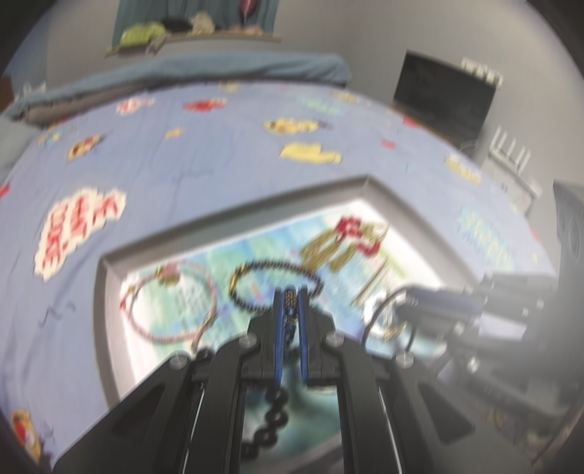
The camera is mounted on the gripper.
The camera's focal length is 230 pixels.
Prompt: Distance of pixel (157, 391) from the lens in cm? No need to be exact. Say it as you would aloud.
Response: five centimetres

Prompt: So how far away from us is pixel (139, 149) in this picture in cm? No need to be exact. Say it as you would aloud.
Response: thirty-one centimetres

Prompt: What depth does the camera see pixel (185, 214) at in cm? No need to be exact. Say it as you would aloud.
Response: twenty-two centimetres

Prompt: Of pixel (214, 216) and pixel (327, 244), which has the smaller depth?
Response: pixel (214, 216)

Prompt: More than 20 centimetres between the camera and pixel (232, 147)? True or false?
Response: true

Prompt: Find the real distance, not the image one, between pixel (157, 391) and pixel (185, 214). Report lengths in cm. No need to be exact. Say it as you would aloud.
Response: twenty centimetres

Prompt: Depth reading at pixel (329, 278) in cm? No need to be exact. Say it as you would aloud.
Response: nineteen centimetres

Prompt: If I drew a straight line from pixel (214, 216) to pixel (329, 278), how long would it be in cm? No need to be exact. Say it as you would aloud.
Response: eleven centimetres

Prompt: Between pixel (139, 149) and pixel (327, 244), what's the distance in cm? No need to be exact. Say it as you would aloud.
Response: thirty-six centimetres

